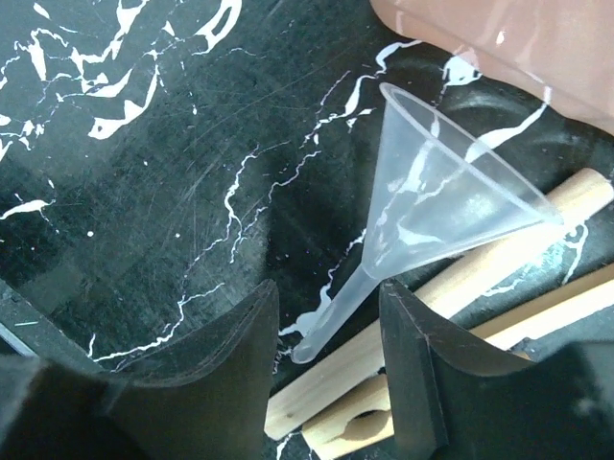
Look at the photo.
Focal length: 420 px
Query: Point (x=221, y=78) closer than 40 cm to the lens? Yes or no?
Result: yes
Query: Which is nearer to us in this shot, point (x=581, y=132) or point (x=245, y=380)?
Result: point (x=245, y=380)
Query: How far is point (x=581, y=132) located from point (x=206, y=318)? I need it in centimeters.
Result: 15.7 cm
Query: How far away does point (x=493, y=275) sit from the point where this was shot? I need it in centimeters.
Result: 14.5 cm
Query: Compute the depth of point (x=88, y=278) in camera coordinates. I need it in centimeters.
Result: 16.9 cm
